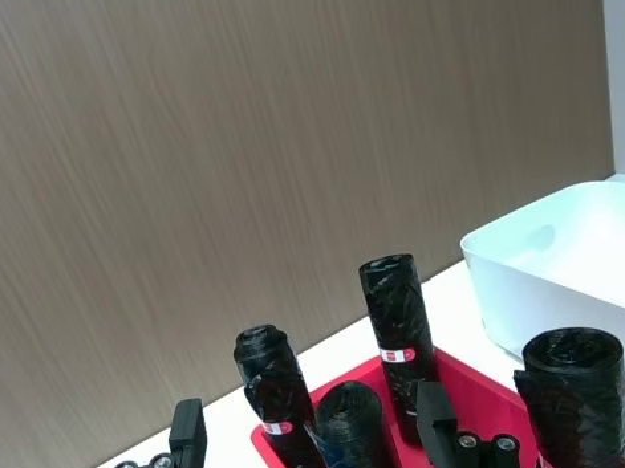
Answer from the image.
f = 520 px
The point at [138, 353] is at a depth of 21 in.
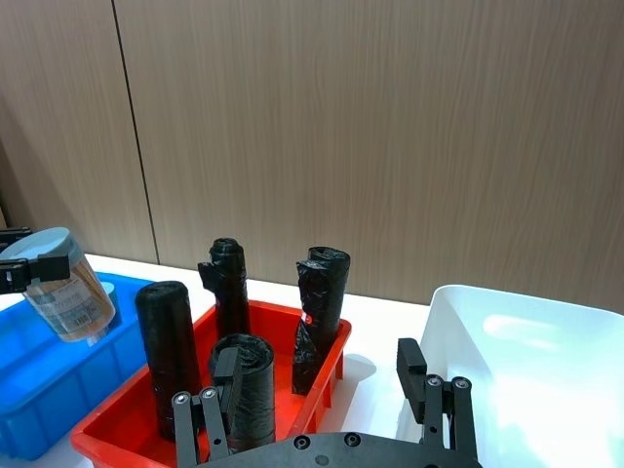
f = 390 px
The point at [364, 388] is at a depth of 18 in.
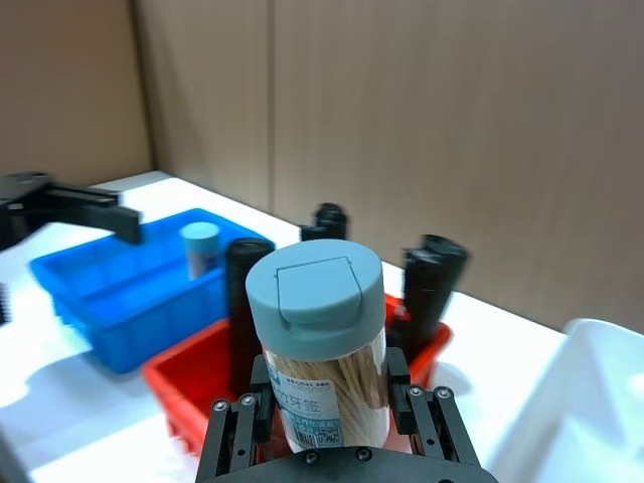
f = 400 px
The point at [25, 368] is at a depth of 16 in.
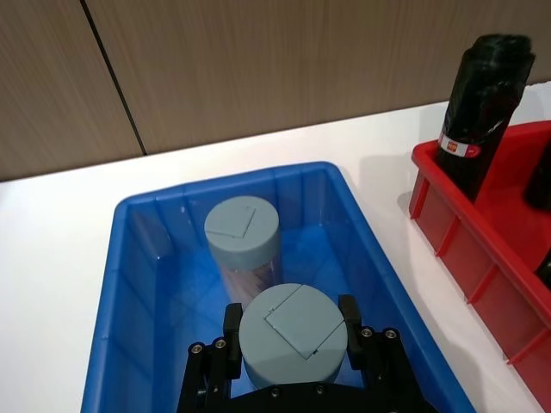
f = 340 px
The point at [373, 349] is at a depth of 6 in.
